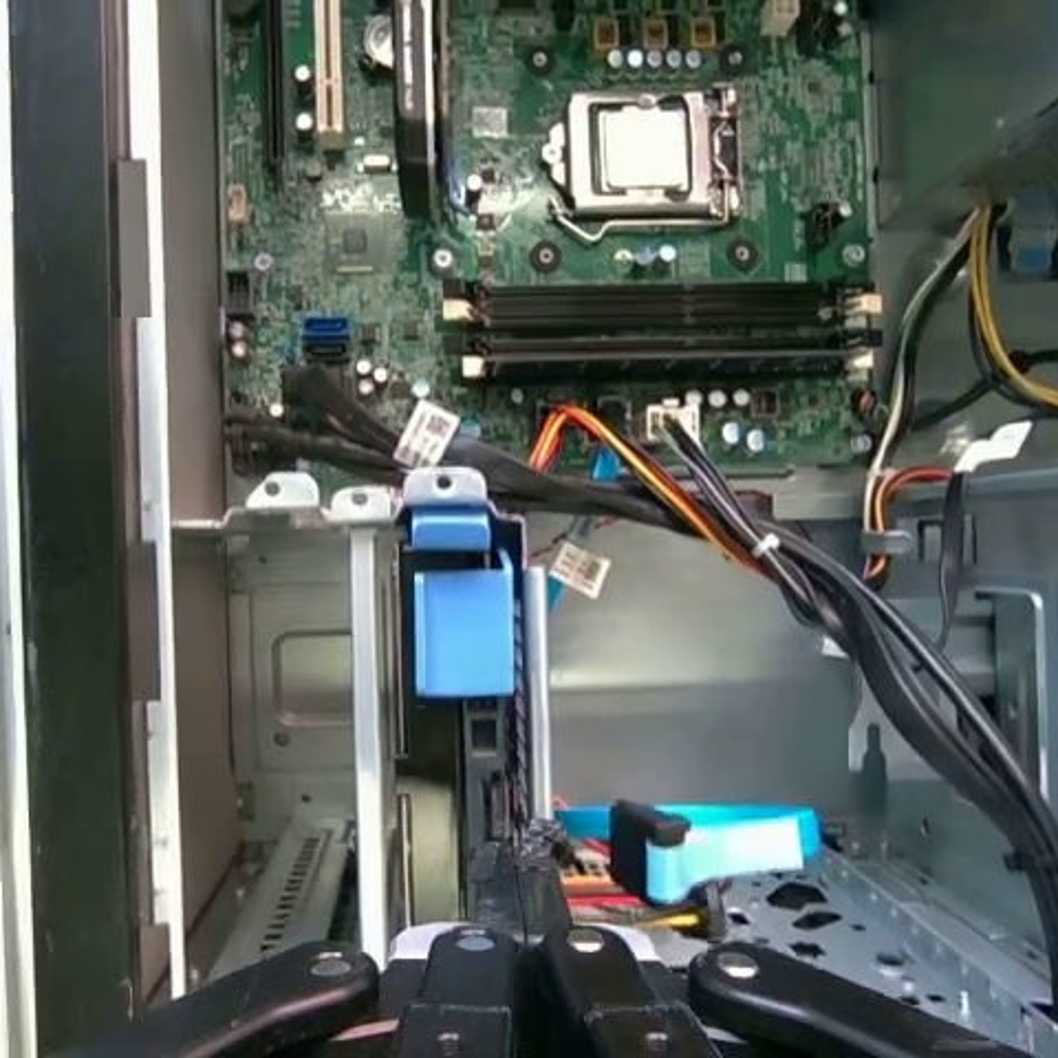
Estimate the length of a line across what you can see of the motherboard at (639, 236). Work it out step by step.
Physical span ≈ 24.4 cm
Edges: (223, 236), (867, 236)
Apparent span = 867 − 223 = 644 px
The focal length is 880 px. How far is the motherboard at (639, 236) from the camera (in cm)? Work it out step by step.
Depth = focal length × physical span / apparent span = 880 × 24.4 / 644 = 33.3 cm
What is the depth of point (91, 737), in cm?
16.5
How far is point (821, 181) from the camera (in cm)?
33.1
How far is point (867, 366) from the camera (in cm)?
31.1
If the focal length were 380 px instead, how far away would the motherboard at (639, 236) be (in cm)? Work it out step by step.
Depth = focal length × physical span / apparent span = 380 × 24.4 / 644 = 14.4 cm
